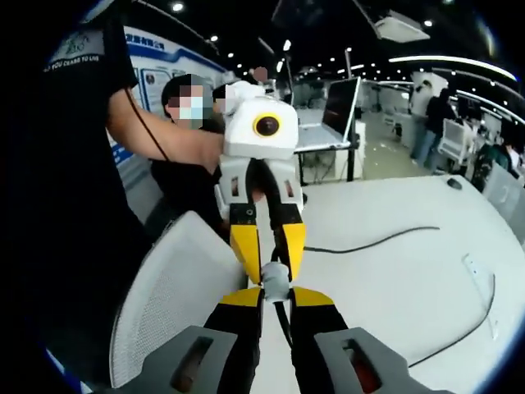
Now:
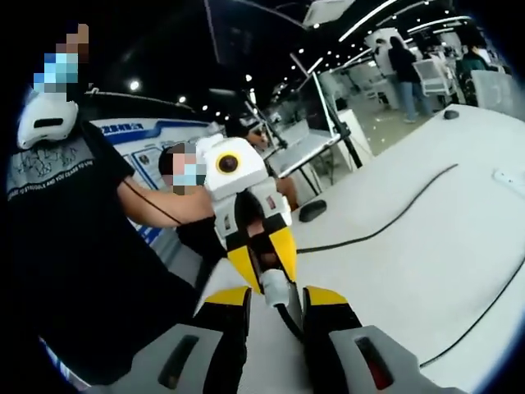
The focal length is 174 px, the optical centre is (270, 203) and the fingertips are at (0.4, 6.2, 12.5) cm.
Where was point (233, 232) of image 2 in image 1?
[241, 203]
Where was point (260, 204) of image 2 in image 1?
[277, 185]
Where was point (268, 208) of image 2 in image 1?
[285, 193]
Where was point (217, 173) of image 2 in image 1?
[250, 129]
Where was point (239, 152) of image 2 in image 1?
[284, 120]
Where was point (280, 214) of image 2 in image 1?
[296, 206]
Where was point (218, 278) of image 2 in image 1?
[180, 231]
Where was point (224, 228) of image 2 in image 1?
[230, 193]
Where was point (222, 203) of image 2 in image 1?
[232, 161]
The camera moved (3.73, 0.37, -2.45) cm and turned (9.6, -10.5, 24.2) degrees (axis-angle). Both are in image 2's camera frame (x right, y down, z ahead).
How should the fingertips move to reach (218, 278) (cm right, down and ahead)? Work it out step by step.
Match in image 1: (180, 231)
Lens distortion: small
Without the rotation = (180, 231) rotated by (-9.6, 10.5, -24.2) degrees = (237, 287)
Parallax in x = 237 - 218 = 19 px
Pixels from centre = 237 - 270 = -33 px
Depth = (focal length * move right - pixels from centre * move ahead) / parallax = (174 * 3.73 - (-33) * (-2.45)) / 19 = (649.02 - 80.85) / 19 = 568.17 / 19 = 29.9 cm
Right of the camera ≈ -9.9 cm
Down from the camera ≈ 14.4 cm
Offset = (right, down, depth) - fingertips = (-9.9, 14.4, 29.9) - (0.4, 6.2, 12.5) = (-10.3, 8.2, 17.4) cm
If I closed now, would that point be between the fingertips? no
